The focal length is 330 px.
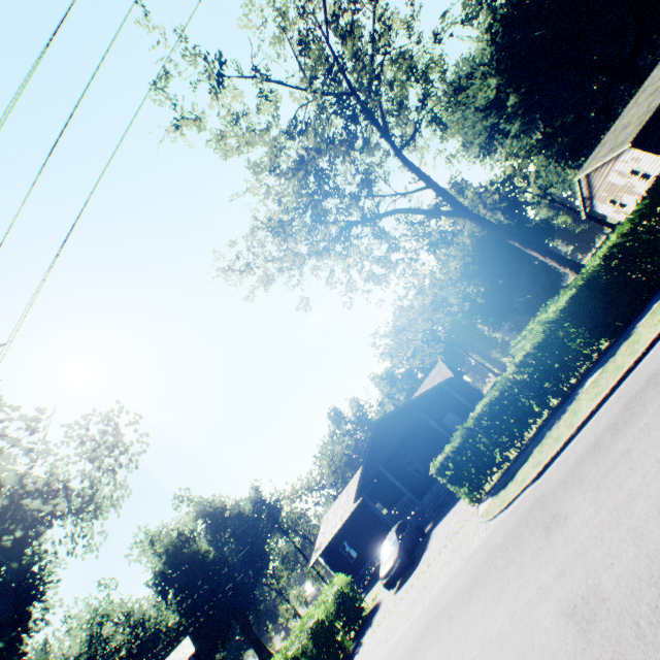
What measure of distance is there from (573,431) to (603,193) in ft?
99.8

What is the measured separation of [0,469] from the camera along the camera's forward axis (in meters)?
8.77

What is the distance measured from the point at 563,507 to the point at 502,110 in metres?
55.2

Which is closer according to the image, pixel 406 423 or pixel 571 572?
pixel 571 572

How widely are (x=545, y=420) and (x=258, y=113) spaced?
57.4 feet

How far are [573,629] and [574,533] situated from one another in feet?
6.33

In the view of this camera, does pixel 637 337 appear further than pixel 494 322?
No

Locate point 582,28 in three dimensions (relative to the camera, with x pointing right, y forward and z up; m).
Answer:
(31.11, 40.72, 37.22)

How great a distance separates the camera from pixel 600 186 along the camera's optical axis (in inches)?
1129

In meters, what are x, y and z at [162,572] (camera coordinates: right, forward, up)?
(-32.42, 63.84, -46.99)

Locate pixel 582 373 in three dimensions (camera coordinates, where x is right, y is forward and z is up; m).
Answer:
(9.96, 13.03, -1.73)

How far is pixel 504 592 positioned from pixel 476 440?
23.9 feet

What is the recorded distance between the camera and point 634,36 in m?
43.1

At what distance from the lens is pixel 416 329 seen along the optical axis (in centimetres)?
6725

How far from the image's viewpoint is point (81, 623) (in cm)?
5519

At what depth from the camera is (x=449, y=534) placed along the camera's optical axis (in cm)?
1447

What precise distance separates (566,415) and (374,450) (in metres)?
15.3

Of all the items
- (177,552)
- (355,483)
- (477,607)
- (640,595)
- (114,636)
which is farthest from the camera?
(114,636)

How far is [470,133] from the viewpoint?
49906 mm

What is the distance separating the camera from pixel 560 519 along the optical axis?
682cm

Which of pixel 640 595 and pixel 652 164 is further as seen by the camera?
pixel 652 164

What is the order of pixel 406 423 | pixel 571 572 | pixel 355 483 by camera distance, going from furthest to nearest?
pixel 355 483, pixel 406 423, pixel 571 572

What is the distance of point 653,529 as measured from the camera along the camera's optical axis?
4445 mm
